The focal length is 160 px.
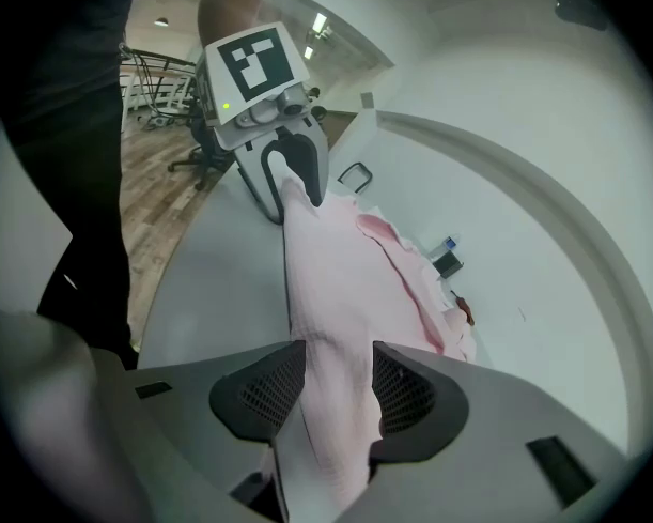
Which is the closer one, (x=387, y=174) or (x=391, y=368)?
(x=391, y=368)

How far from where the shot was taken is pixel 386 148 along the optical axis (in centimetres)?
137.2

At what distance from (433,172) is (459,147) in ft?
0.88

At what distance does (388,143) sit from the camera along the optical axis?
135.9 centimetres

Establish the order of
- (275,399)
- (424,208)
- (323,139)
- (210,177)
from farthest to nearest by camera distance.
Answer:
(210,177) → (424,208) → (323,139) → (275,399)

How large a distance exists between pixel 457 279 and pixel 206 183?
1926 millimetres

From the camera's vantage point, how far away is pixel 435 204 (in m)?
0.87

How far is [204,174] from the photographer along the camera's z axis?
1.15m

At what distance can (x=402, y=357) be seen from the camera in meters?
0.08

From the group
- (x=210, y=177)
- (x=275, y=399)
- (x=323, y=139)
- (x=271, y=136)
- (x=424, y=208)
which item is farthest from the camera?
(x=210, y=177)

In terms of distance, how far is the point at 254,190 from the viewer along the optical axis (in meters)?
0.15

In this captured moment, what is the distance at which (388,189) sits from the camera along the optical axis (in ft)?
4.06

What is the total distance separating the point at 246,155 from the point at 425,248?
3.282 ft

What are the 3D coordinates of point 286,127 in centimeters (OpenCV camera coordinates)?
(-4.1, -13.6, 13.7)

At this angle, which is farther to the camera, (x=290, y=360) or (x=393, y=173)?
(x=393, y=173)

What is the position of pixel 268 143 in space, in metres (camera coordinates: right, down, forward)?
(-0.058, -0.117, 0.138)

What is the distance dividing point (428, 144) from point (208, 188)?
5.920 feet

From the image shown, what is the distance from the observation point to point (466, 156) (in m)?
0.72

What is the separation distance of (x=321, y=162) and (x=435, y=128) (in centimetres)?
138.9

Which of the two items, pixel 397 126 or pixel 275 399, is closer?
pixel 275 399

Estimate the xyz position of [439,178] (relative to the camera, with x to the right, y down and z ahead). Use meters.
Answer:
(0.745, -0.559, 0.870)

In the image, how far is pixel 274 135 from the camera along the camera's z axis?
5.35 inches

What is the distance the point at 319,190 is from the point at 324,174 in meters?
0.02
